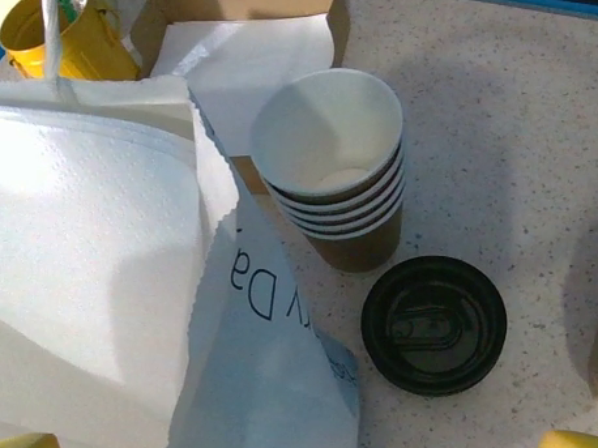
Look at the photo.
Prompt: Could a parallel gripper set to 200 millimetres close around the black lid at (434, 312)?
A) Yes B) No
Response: A

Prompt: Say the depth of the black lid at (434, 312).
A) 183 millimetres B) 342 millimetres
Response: B

